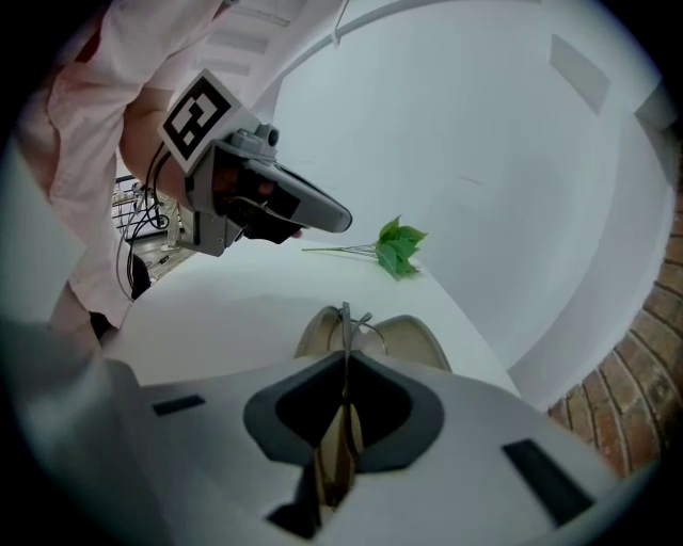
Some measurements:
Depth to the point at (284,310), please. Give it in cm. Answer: 23cm
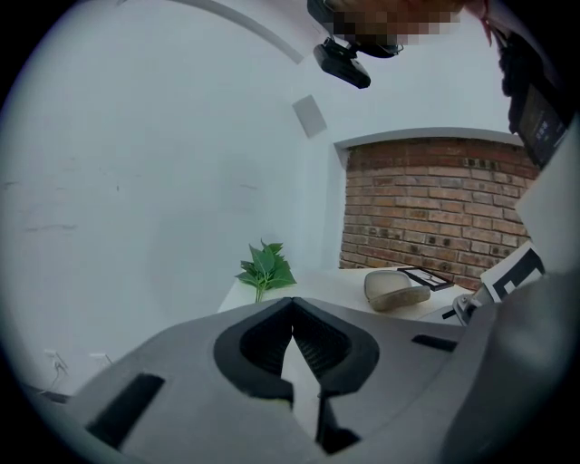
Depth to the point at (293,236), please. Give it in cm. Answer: 77cm
